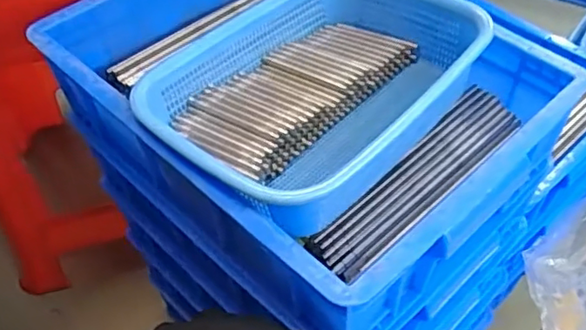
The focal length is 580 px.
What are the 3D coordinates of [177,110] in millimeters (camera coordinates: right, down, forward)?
(-97, -46, 508)

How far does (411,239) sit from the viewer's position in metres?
0.379

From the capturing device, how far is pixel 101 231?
0.883 metres

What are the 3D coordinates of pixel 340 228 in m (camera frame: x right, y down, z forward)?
(0.038, 0.050, 0.456)

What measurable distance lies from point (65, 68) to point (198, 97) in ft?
0.369

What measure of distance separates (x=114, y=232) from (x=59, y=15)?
0.404 meters

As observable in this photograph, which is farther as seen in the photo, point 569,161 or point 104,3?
point 569,161

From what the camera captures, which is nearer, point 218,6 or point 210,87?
point 210,87

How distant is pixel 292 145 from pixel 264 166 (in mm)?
39

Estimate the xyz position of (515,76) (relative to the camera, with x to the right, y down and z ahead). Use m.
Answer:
(0.202, -0.080, 0.524)

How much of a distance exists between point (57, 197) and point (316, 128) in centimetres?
80.4

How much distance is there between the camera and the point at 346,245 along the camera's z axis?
0.448 metres

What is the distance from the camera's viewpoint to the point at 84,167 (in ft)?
3.882

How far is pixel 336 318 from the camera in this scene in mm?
449

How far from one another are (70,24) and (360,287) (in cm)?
38.7

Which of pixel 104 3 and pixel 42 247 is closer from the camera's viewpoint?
pixel 104 3

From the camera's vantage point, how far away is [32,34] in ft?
1.766

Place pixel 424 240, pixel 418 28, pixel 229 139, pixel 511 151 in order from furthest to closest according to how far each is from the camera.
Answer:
pixel 418 28 > pixel 229 139 > pixel 511 151 > pixel 424 240

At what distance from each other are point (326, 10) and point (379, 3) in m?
0.053

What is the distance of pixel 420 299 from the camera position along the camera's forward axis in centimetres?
47.1

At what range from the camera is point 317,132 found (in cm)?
52.6

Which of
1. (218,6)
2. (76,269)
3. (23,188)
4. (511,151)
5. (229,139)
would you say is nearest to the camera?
(511,151)

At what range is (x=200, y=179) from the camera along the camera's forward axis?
41.9 cm
